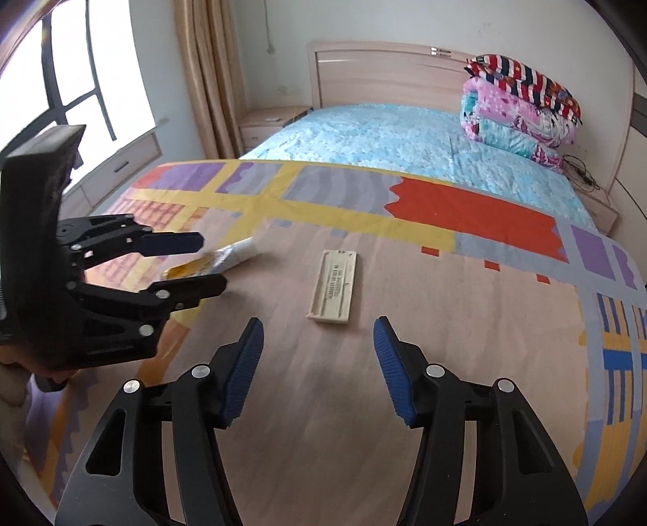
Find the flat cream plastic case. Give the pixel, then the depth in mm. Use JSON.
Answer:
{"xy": [333, 287], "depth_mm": 158}

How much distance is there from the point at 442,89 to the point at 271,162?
5.121 ft

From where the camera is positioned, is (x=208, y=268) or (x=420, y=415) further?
(x=208, y=268)

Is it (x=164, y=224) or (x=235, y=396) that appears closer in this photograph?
(x=235, y=396)

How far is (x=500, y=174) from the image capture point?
0.739 metres

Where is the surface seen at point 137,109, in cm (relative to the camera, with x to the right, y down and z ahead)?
(-111.4, -93.3, 95.6)

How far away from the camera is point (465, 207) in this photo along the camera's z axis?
0.639 ft

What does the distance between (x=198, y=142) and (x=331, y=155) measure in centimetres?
114.9

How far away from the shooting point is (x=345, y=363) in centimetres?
12.7

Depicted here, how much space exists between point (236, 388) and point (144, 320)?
0.073m

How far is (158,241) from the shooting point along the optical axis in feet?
0.515

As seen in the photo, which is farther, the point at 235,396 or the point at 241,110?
the point at 241,110

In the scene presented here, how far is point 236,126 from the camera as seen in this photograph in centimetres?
149.5

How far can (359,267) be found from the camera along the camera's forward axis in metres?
0.167

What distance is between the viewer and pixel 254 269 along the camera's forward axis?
0.176 m

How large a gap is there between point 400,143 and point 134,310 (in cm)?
105.7

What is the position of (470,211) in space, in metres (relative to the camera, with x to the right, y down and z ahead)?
(0.132, -0.048, 0.191)

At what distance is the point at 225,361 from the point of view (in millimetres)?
81
